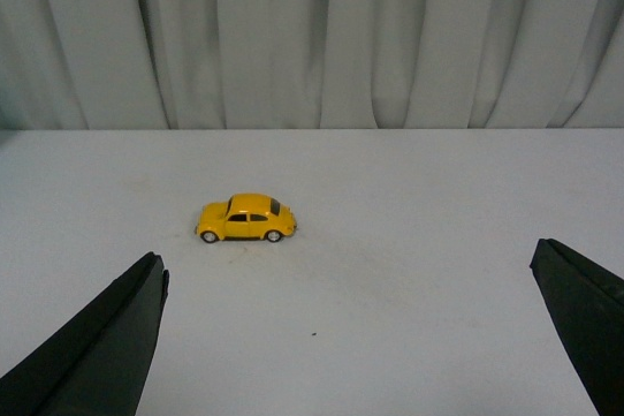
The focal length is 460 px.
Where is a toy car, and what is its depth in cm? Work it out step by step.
Pixel: (250, 216)
Edges: (199, 218), (293, 217)
Size in pixels = √((293 − 199)² + (218 − 217)²) = 94 px
Physical size ≈ 9.6 cm
Distance from the camera = focal length × physical size / size in pixels = 460 × 9.6 / 94 = 47.0 cm
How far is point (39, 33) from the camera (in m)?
0.59
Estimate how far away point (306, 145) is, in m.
0.66
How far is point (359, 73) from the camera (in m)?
0.61
